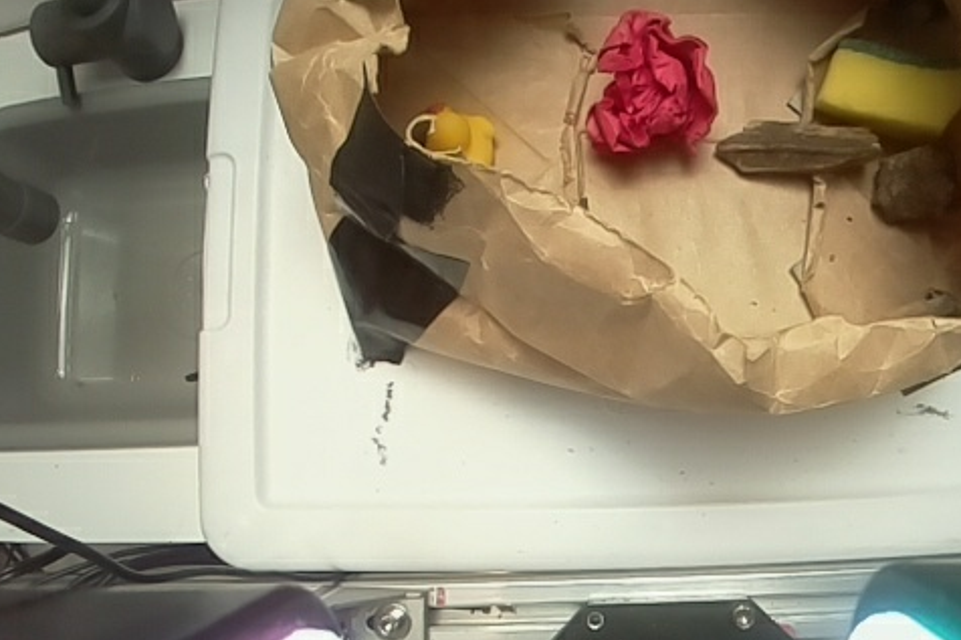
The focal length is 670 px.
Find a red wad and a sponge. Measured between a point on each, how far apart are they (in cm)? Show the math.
Red wad: pixel (649, 83), depth ≈ 26.8 cm
Sponge: pixel (891, 93), depth ≈ 26.6 cm
Offset across the image ≈ 10.0 cm
Depth offset = 26.8 − 26.6 = 0.2 cm
Straight-line distance = √(offset across the image² + depth offset²) = √(10.0² + 0.2²) = 10.0 cm
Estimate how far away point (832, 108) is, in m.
0.279
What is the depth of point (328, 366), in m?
0.294
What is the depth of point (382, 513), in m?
0.288
